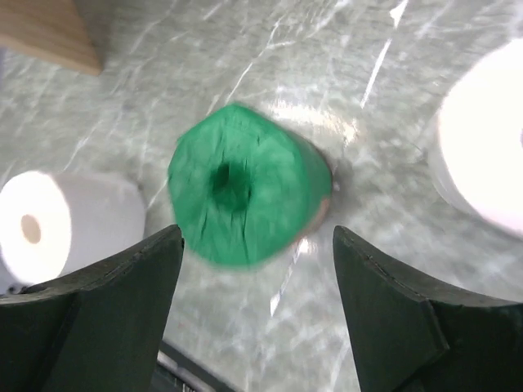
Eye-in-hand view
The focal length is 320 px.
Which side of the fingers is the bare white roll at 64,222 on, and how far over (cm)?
18.7cm to the left

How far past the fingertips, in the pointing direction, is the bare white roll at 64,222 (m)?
roughly 0.088m

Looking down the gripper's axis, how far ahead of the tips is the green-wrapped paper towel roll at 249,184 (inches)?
roughly 2.6in

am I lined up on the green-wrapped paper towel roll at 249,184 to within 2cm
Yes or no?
no

